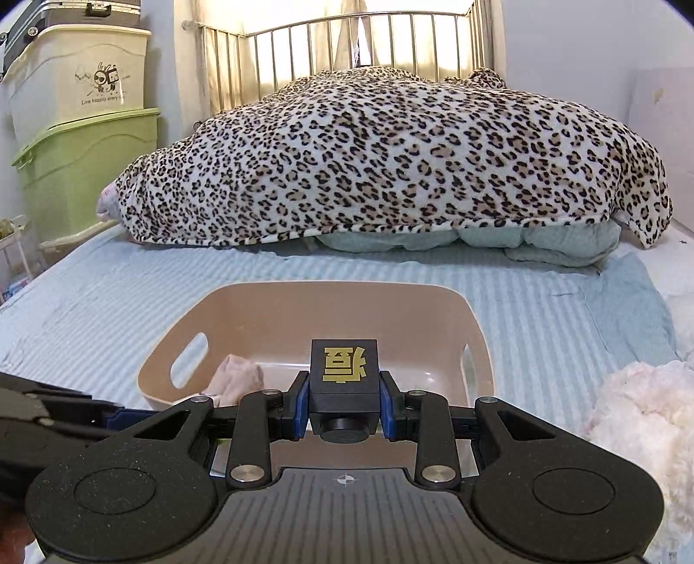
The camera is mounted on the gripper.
Which has the lower depth value, point [268, 82] or point [257, 451]?
(A) point [257, 451]
(B) point [268, 82]

A

In this image, which is closer: point [411, 262] or point [213, 97]?
(A) point [213, 97]
(B) point [411, 262]

B

Which one is farther, camera-wise: point [473, 510] or point [358, 278]?
(A) point [473, 510]
(B) point [358, 278]

B

What distance is there between point [257, 451] and point [213, 97]?
(A) 74 in
(B) 135 in

A

Estimate the distance that separates point [411, 262] and point [473, 510].
(A) 53 in
(B) 24 in

B

Where along the depth axis is point [597, 284], counting from the camera?
(A) 9 in
(B) 86 in
(C) 41 in
(D) 20 in

D

Between point [597, 284] and point [358, 278], how far is it?
(A) 19 in
(B) 41 in

A

